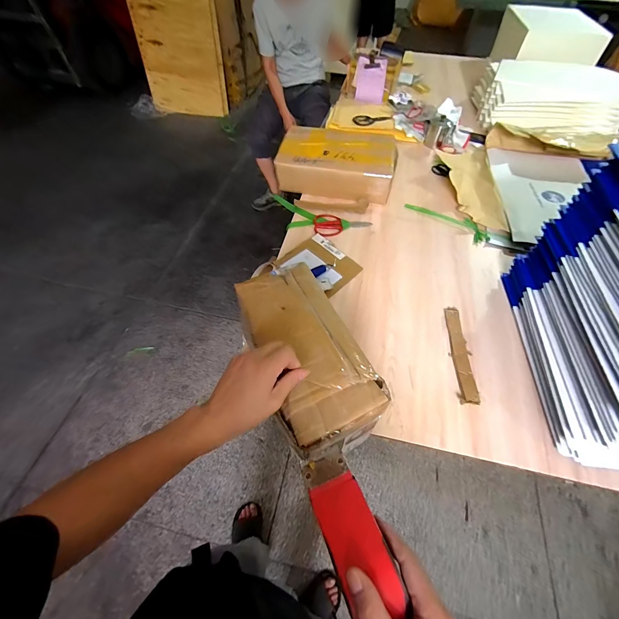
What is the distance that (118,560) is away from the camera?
1050mm

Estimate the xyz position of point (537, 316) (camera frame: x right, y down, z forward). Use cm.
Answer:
(53.7, 1.8, 70.0)

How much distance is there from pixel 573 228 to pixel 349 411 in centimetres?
62.1

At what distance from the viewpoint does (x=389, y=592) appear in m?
0.27

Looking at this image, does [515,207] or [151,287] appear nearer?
[515,207]

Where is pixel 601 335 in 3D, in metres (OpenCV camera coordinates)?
(0.541, 0.049, 0.550)

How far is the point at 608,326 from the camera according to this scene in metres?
0.54

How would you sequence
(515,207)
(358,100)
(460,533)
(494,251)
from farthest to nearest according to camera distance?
(358,100) → (460,533) → (515,207) → (494,251)

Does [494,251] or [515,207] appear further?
[515,207]

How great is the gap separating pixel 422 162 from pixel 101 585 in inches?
74.51

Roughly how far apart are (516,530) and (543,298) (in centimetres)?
106.2

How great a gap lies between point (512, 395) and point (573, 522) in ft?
3.43

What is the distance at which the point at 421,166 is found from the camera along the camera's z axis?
3.710 ft

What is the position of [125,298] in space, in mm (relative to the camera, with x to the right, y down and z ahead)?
(-1040, -59, 1679)

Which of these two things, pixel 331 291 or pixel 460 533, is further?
pixel 460 533

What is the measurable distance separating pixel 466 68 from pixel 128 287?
226.3cm

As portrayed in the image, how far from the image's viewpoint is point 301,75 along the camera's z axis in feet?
5.53

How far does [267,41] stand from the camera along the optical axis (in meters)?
1.55

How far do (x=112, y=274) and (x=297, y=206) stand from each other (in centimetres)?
137.9

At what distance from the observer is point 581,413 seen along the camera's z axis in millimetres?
567

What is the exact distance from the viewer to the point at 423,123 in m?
1.22

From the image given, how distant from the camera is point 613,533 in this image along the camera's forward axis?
117.9 cm

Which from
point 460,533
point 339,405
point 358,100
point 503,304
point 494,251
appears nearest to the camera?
point 339,405
